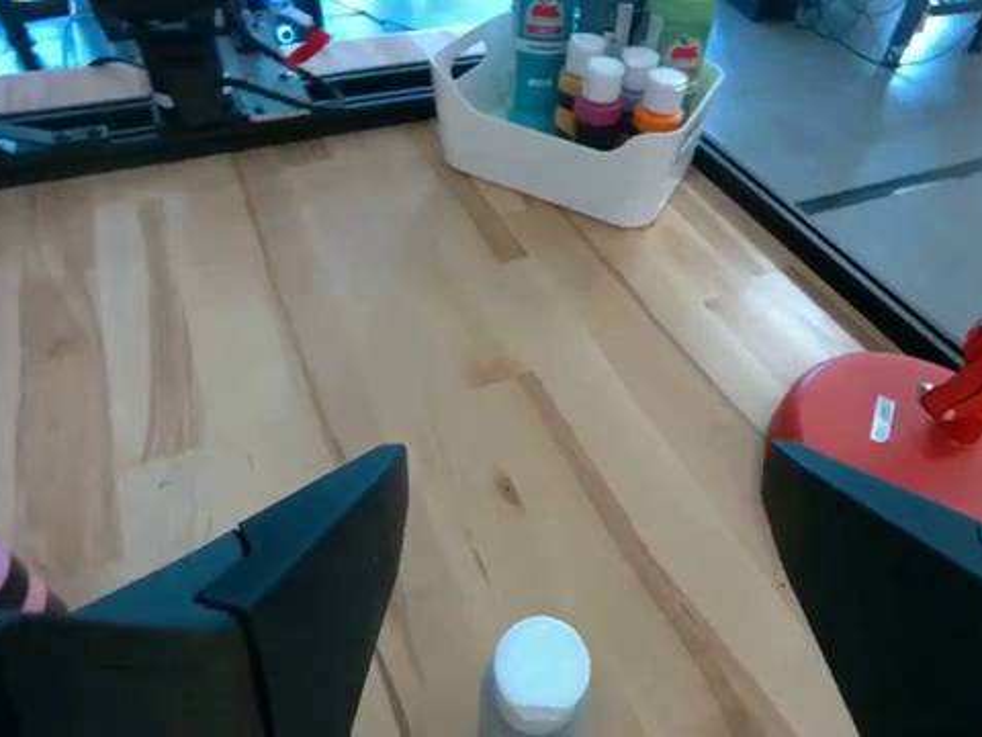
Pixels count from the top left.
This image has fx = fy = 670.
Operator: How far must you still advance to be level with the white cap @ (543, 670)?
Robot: 4.4cm
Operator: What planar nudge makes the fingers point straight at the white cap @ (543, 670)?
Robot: 1.0cm left / 8.7cm down
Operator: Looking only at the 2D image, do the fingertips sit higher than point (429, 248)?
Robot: no
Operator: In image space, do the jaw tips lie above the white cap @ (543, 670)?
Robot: yes
